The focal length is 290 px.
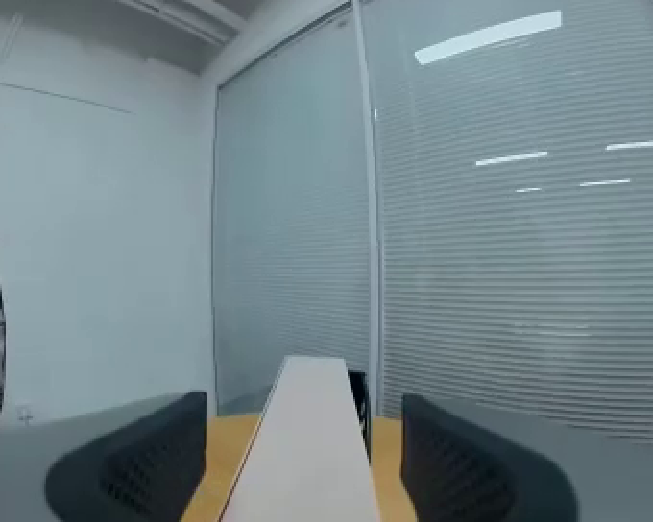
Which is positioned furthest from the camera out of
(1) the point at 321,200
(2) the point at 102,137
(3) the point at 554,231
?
(2) the point at 102,137

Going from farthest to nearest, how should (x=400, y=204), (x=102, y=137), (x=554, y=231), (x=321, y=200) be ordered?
1. (x=102, y=137)
2. (x=321, y=200)
3. (x=400, y=204)
4. (x=554, y=231)

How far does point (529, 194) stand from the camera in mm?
777

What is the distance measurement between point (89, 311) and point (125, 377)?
17.67 inches

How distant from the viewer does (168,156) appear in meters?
1.70

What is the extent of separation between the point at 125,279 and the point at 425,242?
5.262 feet

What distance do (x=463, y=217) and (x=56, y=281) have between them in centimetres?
191.2

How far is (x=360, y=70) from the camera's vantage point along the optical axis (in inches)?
42.83

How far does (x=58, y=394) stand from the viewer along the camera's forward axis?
3.672ft

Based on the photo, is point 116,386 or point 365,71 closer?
point 365,71

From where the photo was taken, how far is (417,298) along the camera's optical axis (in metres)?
1.00

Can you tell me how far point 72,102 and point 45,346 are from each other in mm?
1424

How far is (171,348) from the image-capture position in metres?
1.67

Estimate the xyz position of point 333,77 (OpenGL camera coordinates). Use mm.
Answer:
(45, 841, -1195)

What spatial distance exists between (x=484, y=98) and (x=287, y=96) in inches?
37.86

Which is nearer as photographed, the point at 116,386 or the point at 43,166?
the point at 43,166

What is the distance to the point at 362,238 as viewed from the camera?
113.4cm

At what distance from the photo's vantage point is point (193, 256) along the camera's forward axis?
6.000 feet

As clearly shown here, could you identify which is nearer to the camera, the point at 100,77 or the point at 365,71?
the point at 365,71

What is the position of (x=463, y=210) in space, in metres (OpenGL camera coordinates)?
(0.447, 0.161, -0.900)

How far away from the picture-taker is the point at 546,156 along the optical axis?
2.420 ft

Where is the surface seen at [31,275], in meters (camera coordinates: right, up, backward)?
(-1.512, -0.096, -1.066)

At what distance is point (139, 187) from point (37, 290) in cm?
85.4
